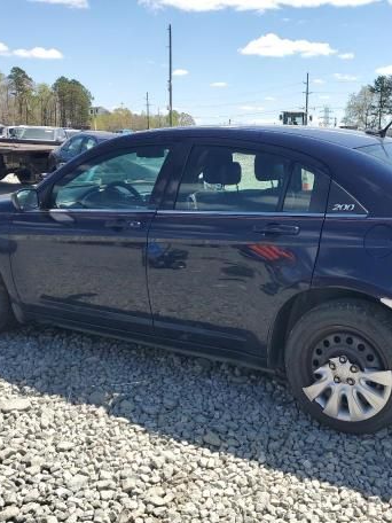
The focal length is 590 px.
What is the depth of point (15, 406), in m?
3.598
